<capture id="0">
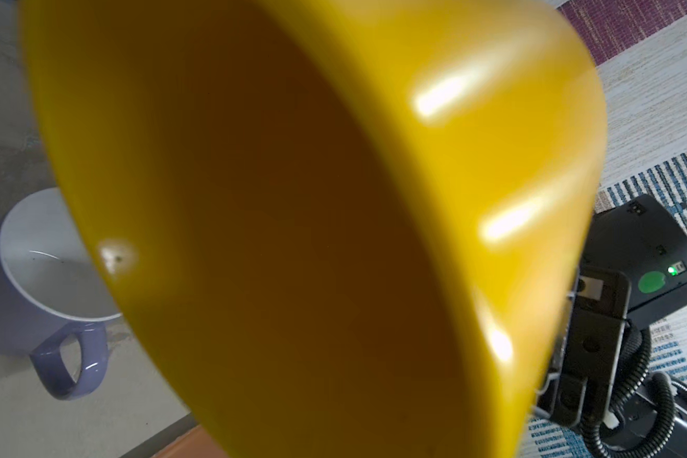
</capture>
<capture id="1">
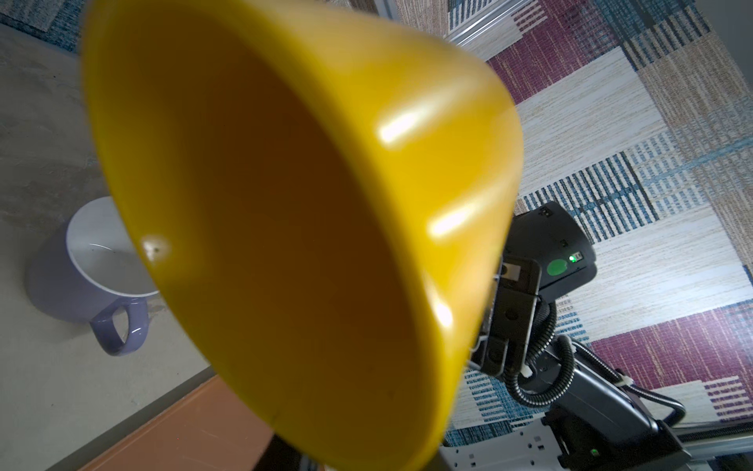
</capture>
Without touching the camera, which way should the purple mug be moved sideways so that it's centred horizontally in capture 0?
Right
